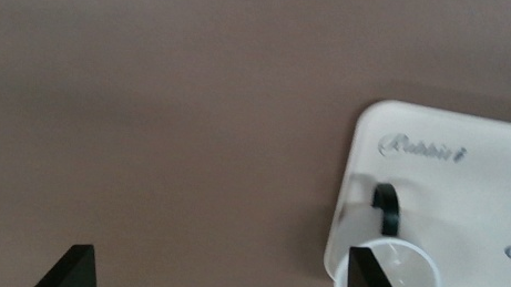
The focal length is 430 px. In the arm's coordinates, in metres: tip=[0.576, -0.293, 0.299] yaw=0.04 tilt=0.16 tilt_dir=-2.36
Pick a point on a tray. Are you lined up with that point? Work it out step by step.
Tray: pixel (500, 197)
Spot straight below the gripper: (272, 109)
Gap right in the image ~ 0.239 m
Gap up in the image ~ -0.095 m
Image right, in the arm's axes = (cos(yaw), sin(yaw)) = (cos(0.04), sin(0.04)) = (0.999, 0.040)
Image up, in the arm's axes = (-sin(yaw), cos(yaw)) = (-0.040, 0.999)
Move = gap right * image right + gap up * image up = 0.239 * (0.999, 0.040) + (-0.095) * (-0.040, 0.999) = (0.243, -0.085) m
New position = tip + move = (0.576, -0.293) + (0.243, -0.085) = (0.819, -0.378) m
Distance to move = sqrt(0.243**2 + (-0.085)**2) = 0.257 m
Lined up (within 0.02 m)? 0.257 >= 0.02, so no
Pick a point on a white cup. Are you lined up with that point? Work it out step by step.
White cup: pixel (411, 272)
Spot straight below the gripper: (272, 109)
Gap right in the image ~ 0.140 m
Gap up in the image ~ -0.156 m
Image right, in the arm's axes = (cos(yaw), sin(yaw)) = (cos(0.04), sin(0.04)) = (0.999, 0.040)
Image up, in the arm's axes = (-sin(yaw), cos(yaw)) = (-0.040, 0.999)
Move = gap right * image right + gap up * image up = 0.140 * (0.999, 0.040) + (-0.156) * (-0.040, 0.999) = (0.146, -0.150) m
New position = tip + move = (0.576, -0.293) + (0.146, -0.150) = (0.722, -0.443) m
Distance to move = sqrt(0.146**2 + (-0.150)**2) = 0.209 m
Lined up (within 0.02 m)? 0.209 >= 0.02, so no
